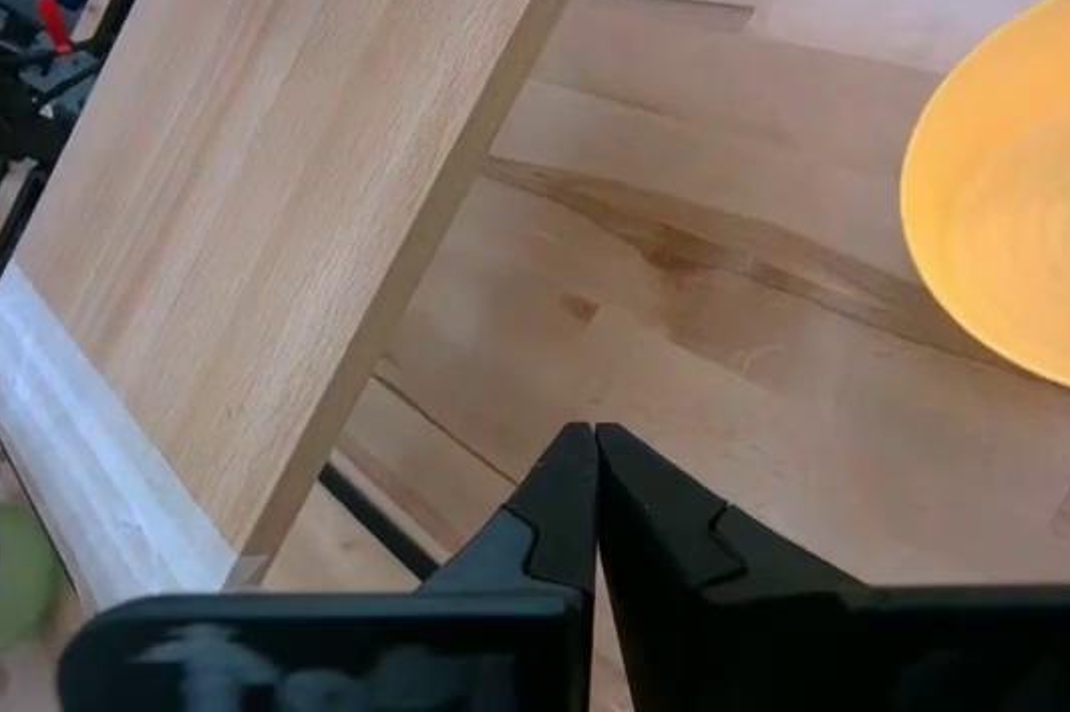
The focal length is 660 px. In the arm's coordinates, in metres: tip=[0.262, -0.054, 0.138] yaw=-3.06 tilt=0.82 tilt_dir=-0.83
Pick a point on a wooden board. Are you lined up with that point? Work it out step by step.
Wooden board: at (240, 220)
Spot straight below the gripper: (807, 495)
Error right in the picture ≈ -0.113 m
Error up in the picture ≈ 0.072 m
Picture right, in the arm's axes = (cos(yaw), sin(yaw)) = (cos(-3.06), sin(-3.06)) = (-0.997, -0.082)
Picture up, in the arm's axes = (-sin(yaw), cos(yaw)) = (0.082, -0.997)
Move = error right × picture right + error up × picture up = -0.113 × (-0.997, -0.082) + 0.072 × (0.082, -0.997) = (0.119, -0.063) m
Goal = tip + move = (0.262, -0.054) + (0.119, -0.063) = (0.381, -0.117) m
Length of the move = √(0.119² + (-0.063)²) = 0.135 m
Lined up (within 0.02 m)? 0.135 ≥ 0.02, so no
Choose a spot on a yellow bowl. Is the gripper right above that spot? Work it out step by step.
Yellow bowl: at (1044, 182)
Spot straight below the gripper: (807, 495)
Error right in the picture ≈ 0.082 m
Error up in the picture ≈ 0.096 m
Picture right, in the arm's axes = (cos(yaw), sin(yaw)) = (cos(-3.06), sin(-3.06)) = (-0.997, -0.082)
Picture up, in the arm's axes = (-sin(yaw), cos(yaw)) = (0.082, -0.997)
Move = error right × picture right + error up × picture up = 0.082 × (-0.997, -0.082) + 0.096 × (0.082, -0.997) = (-0.074, -0.102) m
Goal = tip + move = (0.262, -0.054) + (-0.074, -0.102) = (0.188, -0.156) m
Length of the move = √((-0.074)² + (-0.102)²) = 0.126 m
Lined up (within 0.02 m)? 0.126 ≥ 0.02, so no
